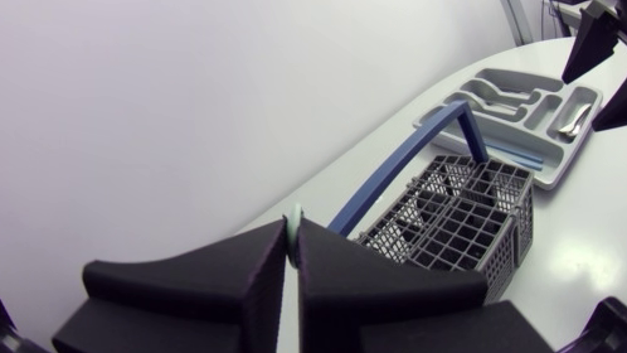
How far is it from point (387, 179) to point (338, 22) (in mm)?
646

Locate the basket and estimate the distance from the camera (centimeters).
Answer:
[455,208], 27.0 centimeters

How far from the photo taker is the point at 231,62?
642mm

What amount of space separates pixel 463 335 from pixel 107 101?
0.772 m

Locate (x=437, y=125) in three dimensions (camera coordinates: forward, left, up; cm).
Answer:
(23.9, -11.3, 4.4)

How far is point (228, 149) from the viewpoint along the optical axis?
0.705 meters

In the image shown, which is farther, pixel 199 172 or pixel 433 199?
pixel 199 172

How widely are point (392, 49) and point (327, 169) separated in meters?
0.416

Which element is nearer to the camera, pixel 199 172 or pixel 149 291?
pixel 149 291

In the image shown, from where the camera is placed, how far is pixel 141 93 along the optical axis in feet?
1.919

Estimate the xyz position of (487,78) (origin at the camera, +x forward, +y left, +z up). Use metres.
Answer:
(0.605, -0.454, 0.238)

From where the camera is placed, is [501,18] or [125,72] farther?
[501,18]

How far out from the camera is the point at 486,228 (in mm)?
234

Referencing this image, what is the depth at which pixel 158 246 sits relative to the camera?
0.709 metres

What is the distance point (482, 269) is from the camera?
8.03 inches

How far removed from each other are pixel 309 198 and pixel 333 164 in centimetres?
13.5

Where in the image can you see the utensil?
(291, 225)

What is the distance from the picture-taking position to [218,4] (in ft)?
1.916

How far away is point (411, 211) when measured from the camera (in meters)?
0.316
